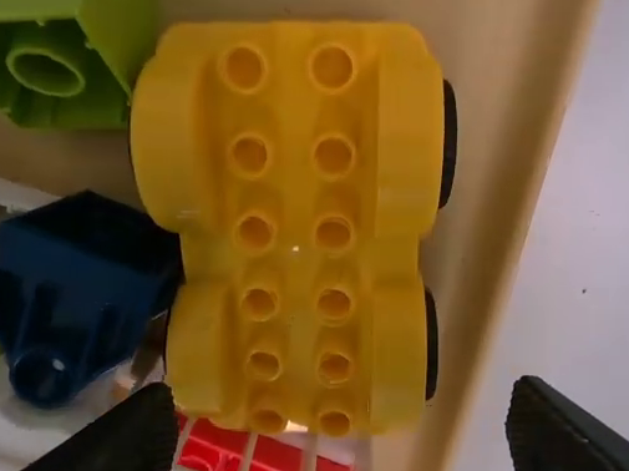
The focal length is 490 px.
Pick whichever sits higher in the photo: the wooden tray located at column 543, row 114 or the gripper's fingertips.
In the photo, the wooden tray located at column 543, row 114 appears higher than the gripper's fingertips.
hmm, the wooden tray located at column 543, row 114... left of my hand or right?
I'd say right.
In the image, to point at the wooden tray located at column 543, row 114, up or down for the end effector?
Camera frame says up.
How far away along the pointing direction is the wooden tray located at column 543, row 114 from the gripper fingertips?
The wooden tray located at column 543, row 114 is 4.1 cm ahead.
